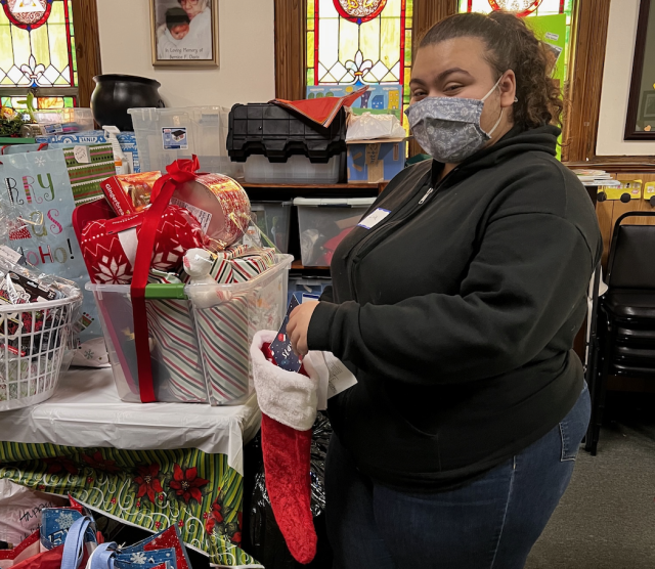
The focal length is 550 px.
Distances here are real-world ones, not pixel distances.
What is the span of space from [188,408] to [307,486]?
0.30 metres

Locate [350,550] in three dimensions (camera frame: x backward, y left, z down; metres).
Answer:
(-0.99, -0.04, 0.48)

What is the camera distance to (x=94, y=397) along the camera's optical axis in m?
1.17

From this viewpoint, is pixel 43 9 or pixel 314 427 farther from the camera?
pixel 43 9

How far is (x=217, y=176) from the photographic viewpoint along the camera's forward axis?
1244 mm

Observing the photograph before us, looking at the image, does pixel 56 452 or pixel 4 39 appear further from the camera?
pixel 4 39

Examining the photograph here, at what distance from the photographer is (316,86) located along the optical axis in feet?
9.48

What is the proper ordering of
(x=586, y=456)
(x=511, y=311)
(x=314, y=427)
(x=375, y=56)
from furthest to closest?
(x=375, y=56) > (x=586, y=456) > (x=314, y=427) > (x=511, y=311)

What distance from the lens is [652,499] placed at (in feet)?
6.77

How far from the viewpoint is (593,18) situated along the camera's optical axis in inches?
105

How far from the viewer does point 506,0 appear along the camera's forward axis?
2.77 m

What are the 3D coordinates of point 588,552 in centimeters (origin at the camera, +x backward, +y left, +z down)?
(-180, -86, 88)

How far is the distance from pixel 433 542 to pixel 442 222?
49 centimetres

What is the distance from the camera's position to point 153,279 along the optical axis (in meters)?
1.06

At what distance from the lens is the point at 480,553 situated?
84 centimetres

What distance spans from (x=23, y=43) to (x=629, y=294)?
340 centimetres

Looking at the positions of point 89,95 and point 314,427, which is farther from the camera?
point 89,95

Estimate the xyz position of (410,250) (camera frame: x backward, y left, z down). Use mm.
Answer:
(-794, -121, -50)

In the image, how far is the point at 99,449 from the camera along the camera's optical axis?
114cm

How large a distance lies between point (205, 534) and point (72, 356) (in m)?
0.52

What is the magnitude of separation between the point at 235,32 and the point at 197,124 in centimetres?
64

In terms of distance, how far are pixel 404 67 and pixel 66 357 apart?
2323 millimetres

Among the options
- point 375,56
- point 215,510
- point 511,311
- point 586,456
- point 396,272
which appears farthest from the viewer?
point 375,56
